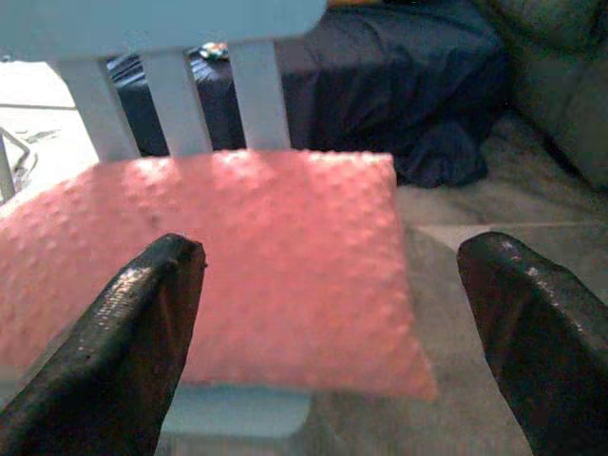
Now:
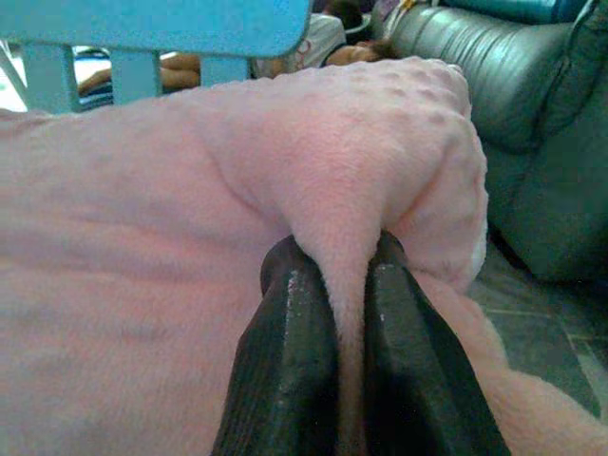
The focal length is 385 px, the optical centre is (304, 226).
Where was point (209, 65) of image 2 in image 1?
[238, 55]
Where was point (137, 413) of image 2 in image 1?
out of view
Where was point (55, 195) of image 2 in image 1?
hidden
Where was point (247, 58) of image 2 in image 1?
[275, 41]
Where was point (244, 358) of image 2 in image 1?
on the gripper
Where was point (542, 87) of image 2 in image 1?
out of view
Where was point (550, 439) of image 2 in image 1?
out of view
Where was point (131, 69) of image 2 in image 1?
[166, 73]
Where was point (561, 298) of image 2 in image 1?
out of view
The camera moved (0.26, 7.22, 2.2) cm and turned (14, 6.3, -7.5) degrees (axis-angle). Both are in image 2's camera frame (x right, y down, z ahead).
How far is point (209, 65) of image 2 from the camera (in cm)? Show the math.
Same point in image 1: (238, 55)
Lens distortion: small
Corrected for the turn = (238, 55) rotated by (-14, -6.3, 7.5) degrees = (216, 147)
Shift in y = 147 - 65 = 82 px
Pixels from centre = 147 - 226 = -79 px
Depth = (focal length * move down - pixels from centre * move ahead) / shift = (385 * 7.22 - (-79) * 2.2) / 82 = (2779.7 - (-173.8)) / 82 = 2953.5 / 82 = 36.0 cm
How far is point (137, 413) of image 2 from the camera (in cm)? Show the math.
Same point in image 1: out of view, so can't triangulate
Estimated depth ≈ 8.2 cm
